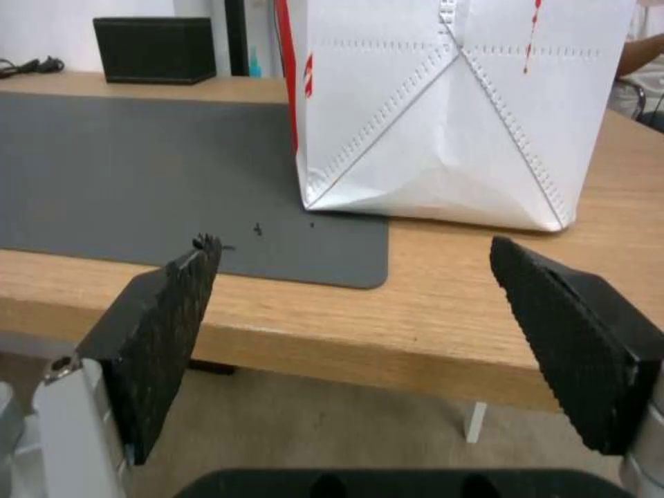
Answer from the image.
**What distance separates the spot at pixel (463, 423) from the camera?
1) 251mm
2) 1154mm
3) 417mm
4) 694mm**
2

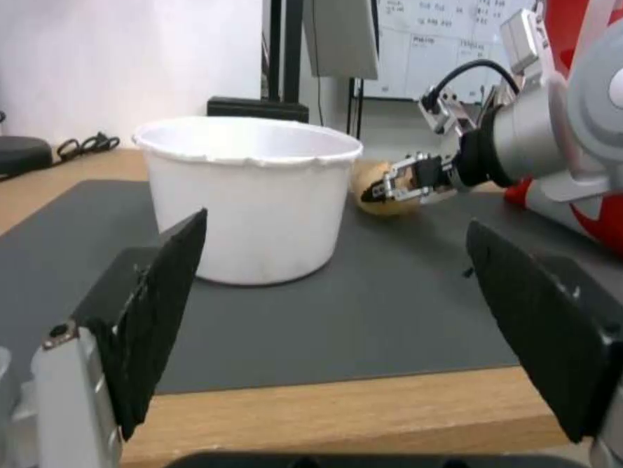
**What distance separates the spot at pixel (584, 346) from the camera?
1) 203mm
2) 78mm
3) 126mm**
2

